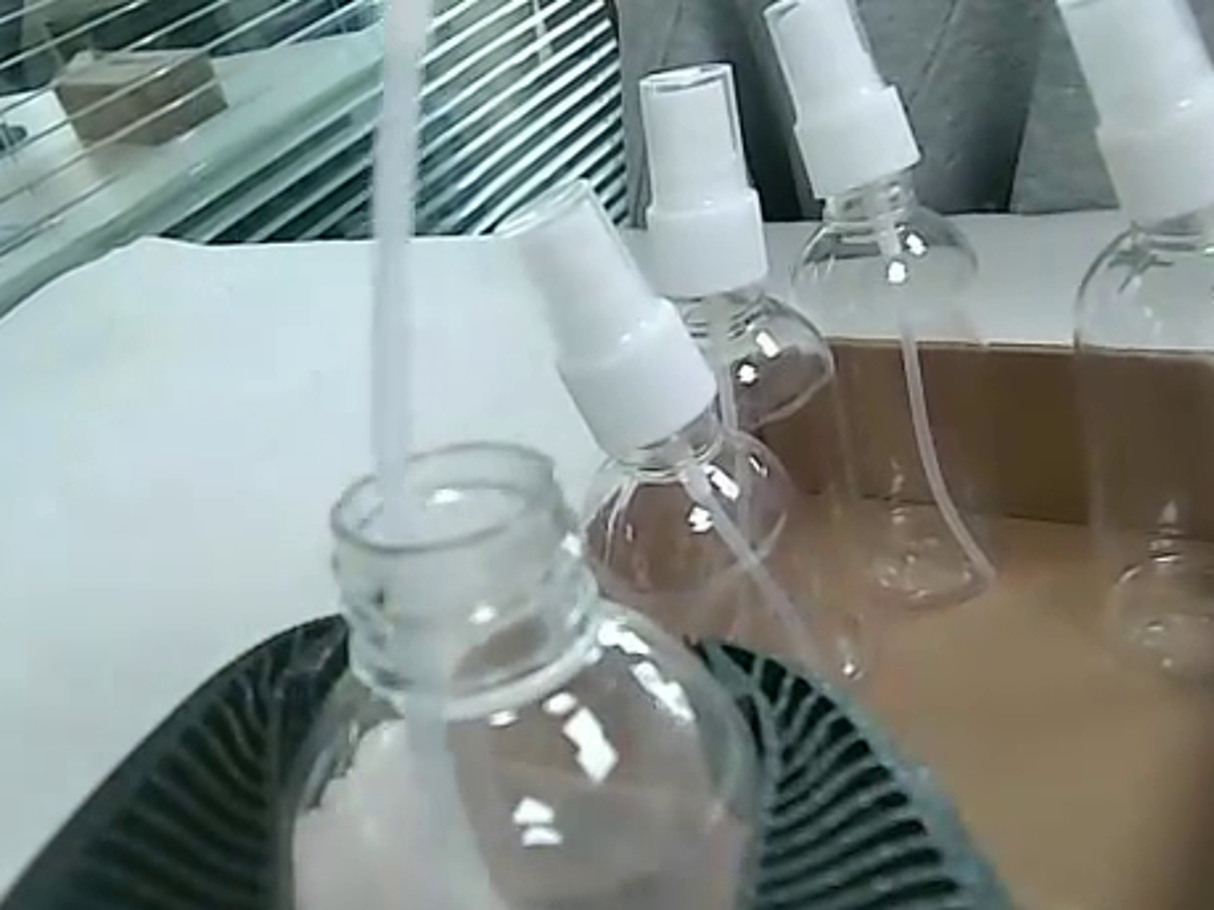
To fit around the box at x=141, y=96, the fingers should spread 7.2 centimeters.
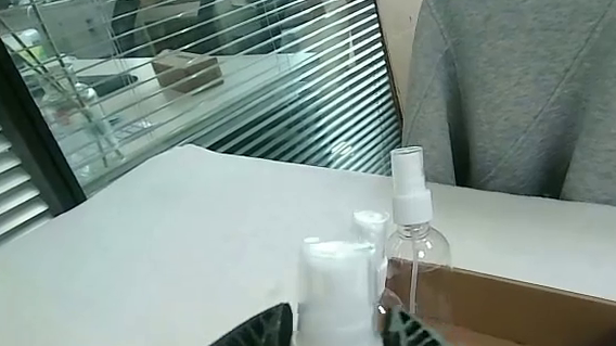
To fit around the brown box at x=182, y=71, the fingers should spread 6.4 centimeters.
